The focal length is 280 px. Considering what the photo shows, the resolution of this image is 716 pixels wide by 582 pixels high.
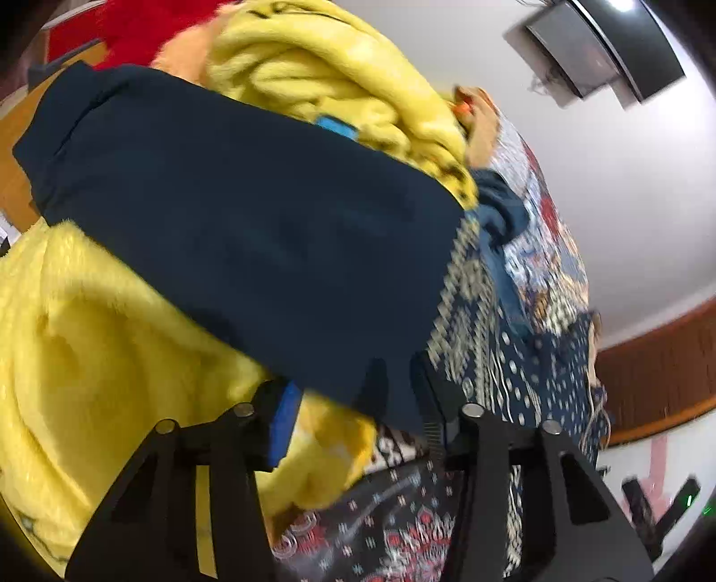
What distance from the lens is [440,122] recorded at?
0.565 feet

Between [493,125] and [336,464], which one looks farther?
[493,125]

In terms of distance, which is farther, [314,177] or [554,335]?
[554,335]

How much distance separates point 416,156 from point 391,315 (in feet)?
0.381

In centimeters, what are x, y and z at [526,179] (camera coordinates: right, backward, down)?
(26.3, -35.1, -17.3)

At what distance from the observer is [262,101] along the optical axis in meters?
0.129

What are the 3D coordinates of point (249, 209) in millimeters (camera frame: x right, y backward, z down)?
(-47, -108, -34)

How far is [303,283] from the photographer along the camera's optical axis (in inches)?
4.51

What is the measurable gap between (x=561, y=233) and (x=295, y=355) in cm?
69.4

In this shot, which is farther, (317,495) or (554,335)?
(554,335)

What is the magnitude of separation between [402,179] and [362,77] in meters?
0.073

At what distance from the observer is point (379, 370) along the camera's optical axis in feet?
0.428

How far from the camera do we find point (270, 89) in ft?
0.396

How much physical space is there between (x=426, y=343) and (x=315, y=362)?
0.226 feet

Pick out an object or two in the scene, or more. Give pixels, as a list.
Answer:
- plain dark-blue cloth [250, 214]

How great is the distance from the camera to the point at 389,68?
0.139m

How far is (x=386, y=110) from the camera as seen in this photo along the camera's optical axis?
5.87 inches

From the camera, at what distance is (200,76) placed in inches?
4.37
